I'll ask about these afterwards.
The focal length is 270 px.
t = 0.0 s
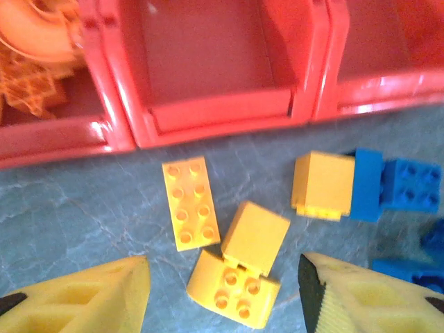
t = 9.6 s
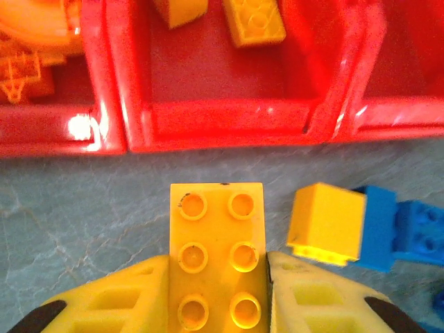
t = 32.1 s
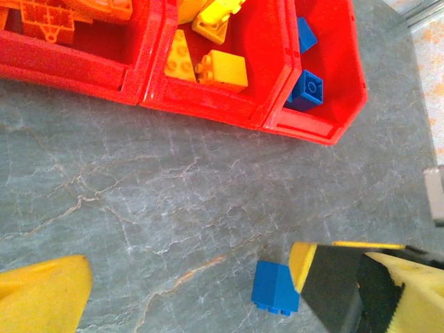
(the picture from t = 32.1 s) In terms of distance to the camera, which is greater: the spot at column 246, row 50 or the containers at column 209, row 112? spot at column 246, row 50
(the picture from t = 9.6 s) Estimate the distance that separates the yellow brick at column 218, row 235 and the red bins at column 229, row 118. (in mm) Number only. 82
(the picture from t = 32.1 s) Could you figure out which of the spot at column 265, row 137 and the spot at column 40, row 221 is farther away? spot at column 265, row 137
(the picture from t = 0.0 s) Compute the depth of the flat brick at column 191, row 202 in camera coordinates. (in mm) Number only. 198
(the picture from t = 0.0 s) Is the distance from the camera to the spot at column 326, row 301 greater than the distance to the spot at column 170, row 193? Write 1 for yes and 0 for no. 0
